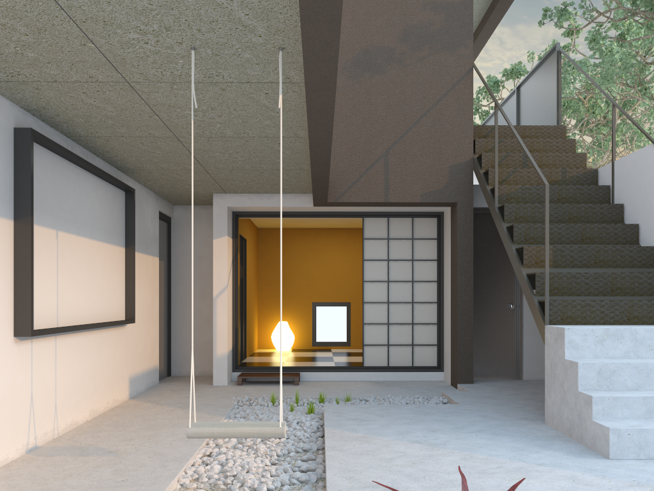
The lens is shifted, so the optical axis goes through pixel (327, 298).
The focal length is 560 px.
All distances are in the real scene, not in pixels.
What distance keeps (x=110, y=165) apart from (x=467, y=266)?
374cm

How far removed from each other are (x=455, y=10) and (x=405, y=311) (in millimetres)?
3409

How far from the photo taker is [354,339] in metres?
9.61

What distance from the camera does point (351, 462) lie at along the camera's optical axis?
3.20 m

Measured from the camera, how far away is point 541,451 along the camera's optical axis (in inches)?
135

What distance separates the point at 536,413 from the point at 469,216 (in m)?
2.41

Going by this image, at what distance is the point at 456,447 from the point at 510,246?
214 centimetres

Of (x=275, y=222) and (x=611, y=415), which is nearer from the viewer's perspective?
(x=611, y=415)

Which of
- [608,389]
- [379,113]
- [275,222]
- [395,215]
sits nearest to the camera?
[608,389]

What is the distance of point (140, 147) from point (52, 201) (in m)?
0.87

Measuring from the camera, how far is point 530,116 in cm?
757

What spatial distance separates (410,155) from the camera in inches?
242

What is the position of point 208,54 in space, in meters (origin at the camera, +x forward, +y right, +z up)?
(2.76, -0.58, 1.20)

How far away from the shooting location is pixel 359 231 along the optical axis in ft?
31.5

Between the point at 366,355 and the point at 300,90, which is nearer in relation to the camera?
the point at 300,90

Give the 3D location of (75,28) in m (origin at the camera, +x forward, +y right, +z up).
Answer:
(2.50, -1.12, 1.20)

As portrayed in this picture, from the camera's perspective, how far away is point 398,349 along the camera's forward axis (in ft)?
22.7

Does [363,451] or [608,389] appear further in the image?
[608,389]

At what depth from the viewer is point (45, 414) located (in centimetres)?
385

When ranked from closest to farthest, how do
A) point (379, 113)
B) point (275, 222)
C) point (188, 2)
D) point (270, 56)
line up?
point (188, 2) → point (270, 56) → point (379, 113) → point (275, 222)

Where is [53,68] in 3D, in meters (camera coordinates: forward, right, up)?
(2.94, -1.42, 1.20)

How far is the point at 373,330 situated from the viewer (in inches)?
272

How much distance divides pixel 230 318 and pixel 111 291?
186 cm
